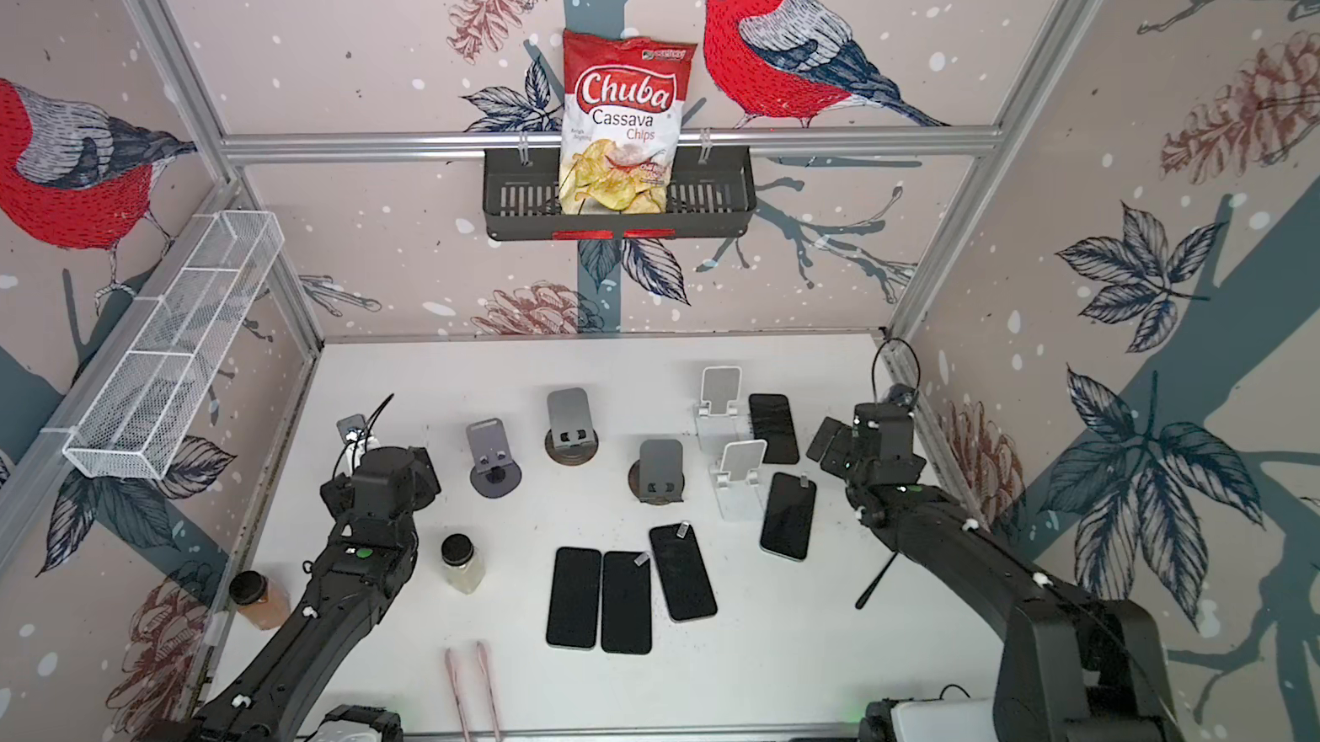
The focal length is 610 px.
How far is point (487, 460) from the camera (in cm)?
98.1
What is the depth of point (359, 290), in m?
1.198
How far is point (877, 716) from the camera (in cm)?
68.0
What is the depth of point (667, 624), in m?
0.869
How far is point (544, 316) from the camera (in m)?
1.247
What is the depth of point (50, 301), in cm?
69.0
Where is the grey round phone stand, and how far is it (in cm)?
(497, 473), 102.0 cm
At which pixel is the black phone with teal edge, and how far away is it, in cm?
(786, 531), 111.8 cm
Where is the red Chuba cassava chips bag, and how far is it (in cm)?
(617, 153), 87.4 cm
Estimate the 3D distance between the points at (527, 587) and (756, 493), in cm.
40.1
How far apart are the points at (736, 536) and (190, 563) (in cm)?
81.3
